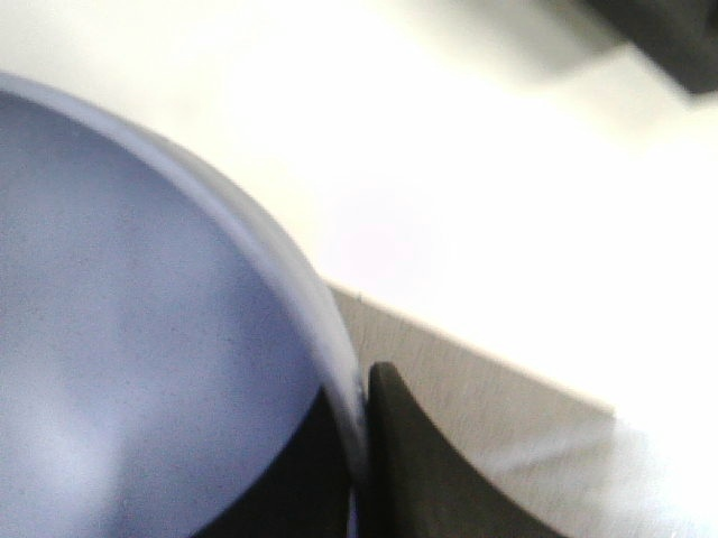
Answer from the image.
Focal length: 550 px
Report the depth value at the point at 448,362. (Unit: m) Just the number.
0.545
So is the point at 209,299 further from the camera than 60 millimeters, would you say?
yes
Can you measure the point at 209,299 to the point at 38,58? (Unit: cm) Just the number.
27.9
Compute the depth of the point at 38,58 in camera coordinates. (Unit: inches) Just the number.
13.3
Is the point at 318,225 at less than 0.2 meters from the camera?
no
